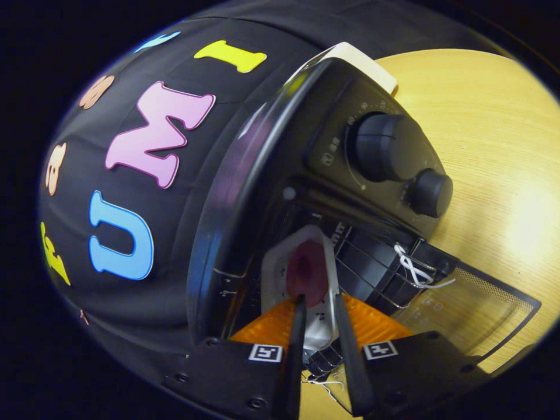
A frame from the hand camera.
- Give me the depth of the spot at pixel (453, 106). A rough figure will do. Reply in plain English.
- Seen from the camera, the spot at pixel (453, 106) lies at a depth of 15 cm.
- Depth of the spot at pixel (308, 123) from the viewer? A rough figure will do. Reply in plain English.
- The camera sees the spot at pixel (308, 123) at a depth of 7 cm.
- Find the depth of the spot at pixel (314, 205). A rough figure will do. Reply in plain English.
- The estimated depth of the spot at pixel (314, 205) from the camera is 8 cm.
